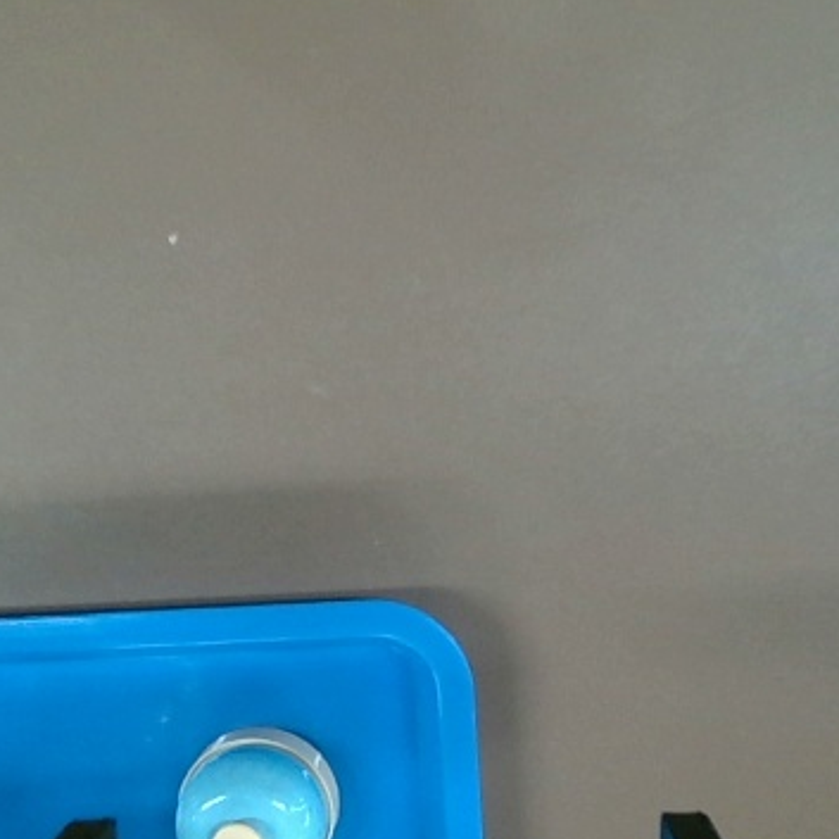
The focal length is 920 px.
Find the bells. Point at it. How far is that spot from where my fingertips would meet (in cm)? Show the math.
Where the fingertips would meet: pixel (389, 833), depth ~ 16.4 cm
Bells: pixel (255, 811), depth ~ 34.5 cm
Ahead = object depth - fingertip depth = 34.5 - 16.4 = 18.1 cm
Right of the fingertips ~ -6.2 cm
Down from the fingertips ~ 5.8 cm
Straight-line distance = sqrt(ahead**2 + right**2 + down**2) = sqrt(18.1**2 + (-6.2)**2 + 5.8**2) = 20.0 cm
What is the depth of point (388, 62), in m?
0.354
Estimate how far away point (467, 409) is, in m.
0.366
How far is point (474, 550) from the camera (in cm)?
37.2
